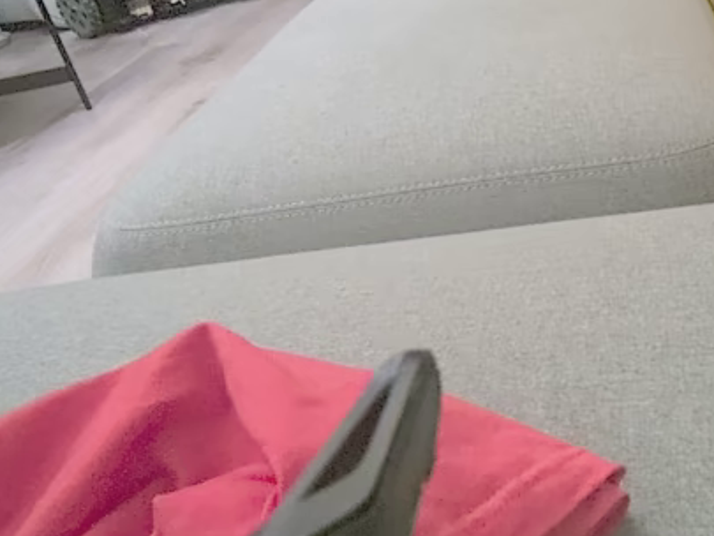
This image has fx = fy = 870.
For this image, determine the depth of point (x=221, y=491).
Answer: 241 mm
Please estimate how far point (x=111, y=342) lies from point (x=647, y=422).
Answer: 281 mm
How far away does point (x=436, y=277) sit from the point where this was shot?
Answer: 443 mm
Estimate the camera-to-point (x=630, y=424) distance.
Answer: 294 mm
